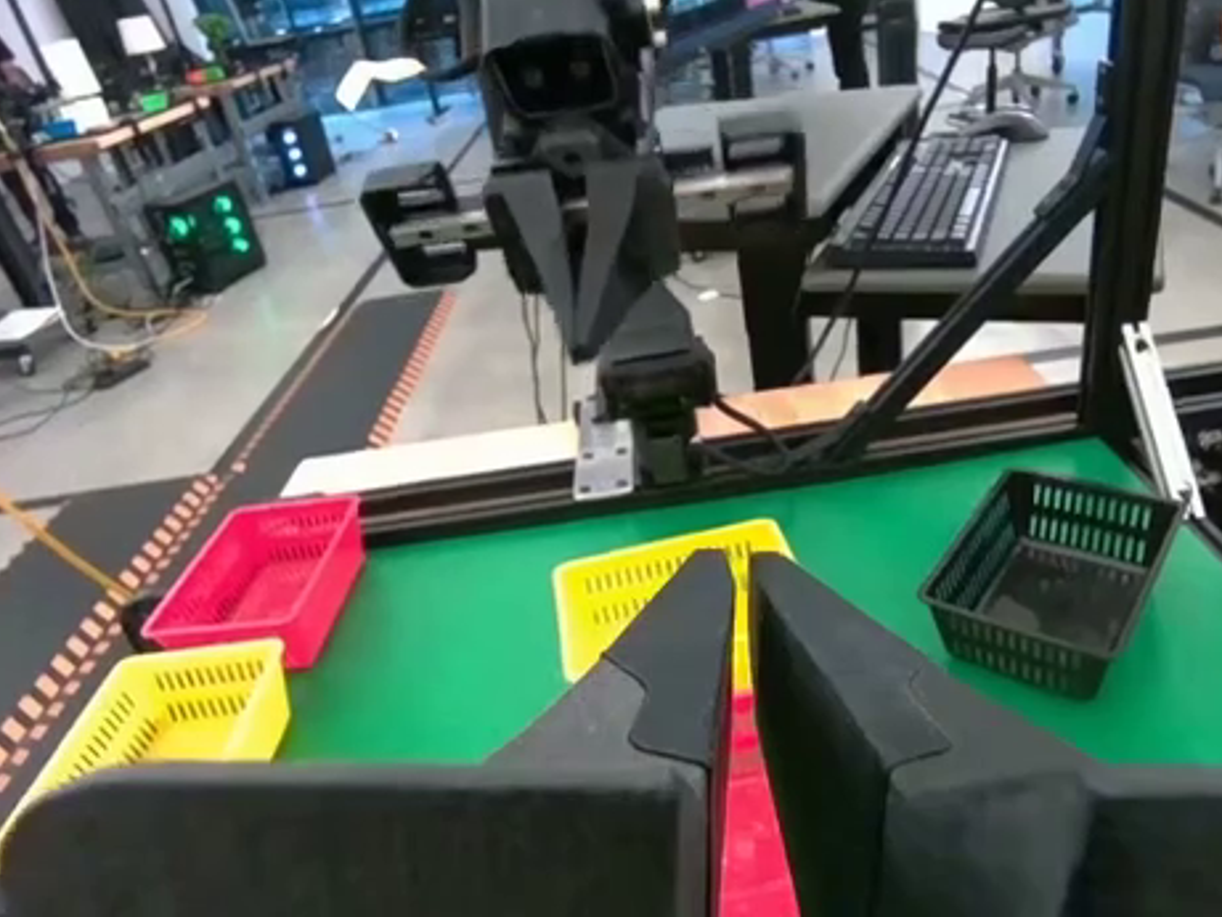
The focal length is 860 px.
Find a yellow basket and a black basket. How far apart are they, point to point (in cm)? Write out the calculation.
Yellow basket: at (189, 706), depth ≈ 56.8 cm
Black basket: at (1043, 576), depth ≈ 57.7 cm
Offset across the image ≈ 57.8 cm
Depth offset = 57.7 - 56.8 = 0.9 cm
Total distance = √(offset across the image² + depth offset²) = √(57.8² + 0.9²) = 57.8 cm
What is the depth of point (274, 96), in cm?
522.3
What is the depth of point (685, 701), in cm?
6.7
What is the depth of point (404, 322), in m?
3.535
